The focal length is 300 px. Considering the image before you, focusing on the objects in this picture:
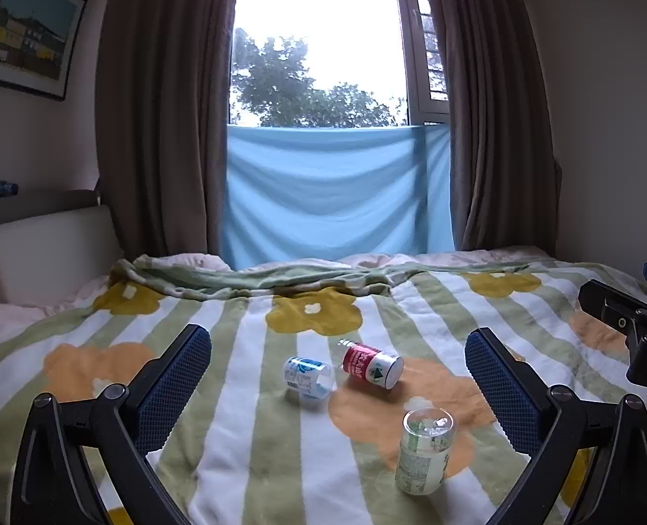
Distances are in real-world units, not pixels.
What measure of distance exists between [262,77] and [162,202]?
0.714 meters

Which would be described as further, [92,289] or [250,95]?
[250,95]

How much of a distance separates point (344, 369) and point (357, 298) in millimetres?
305

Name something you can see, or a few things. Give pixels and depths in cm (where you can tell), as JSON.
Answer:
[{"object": "blue-labelled cup", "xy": [307, 378], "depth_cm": 46.6}, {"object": "blue cloth", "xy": [338, 196], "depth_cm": 131.1}, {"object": "blanket", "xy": [252, 432], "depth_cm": 39.3}, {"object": "red-labelled cup", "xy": [371, 369], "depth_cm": 48.5}, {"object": "green-and-white label", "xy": [423, 452], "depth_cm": 26.1}, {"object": "white headboard cushion", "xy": [47, 250]}]

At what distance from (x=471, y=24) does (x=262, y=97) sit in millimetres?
1051

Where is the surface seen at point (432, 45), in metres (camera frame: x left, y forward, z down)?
(-0.547, 1.178, -1.101)

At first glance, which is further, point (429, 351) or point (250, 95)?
point (250, 95)

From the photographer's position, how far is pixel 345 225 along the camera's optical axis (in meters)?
1.342

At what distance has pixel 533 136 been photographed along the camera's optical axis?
111.7cm

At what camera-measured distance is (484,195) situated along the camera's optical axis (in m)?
1.170

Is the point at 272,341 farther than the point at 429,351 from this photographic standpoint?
Yes

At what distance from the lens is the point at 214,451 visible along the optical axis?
1.136ft

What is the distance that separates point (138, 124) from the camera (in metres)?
0.978

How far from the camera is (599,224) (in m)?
0.885

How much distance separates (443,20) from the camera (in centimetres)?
100.0

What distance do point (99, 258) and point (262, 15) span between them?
1.299 meters

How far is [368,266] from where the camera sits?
1.089 metres

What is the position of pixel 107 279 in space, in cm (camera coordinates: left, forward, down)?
(69.6, 79.8, 6.6)
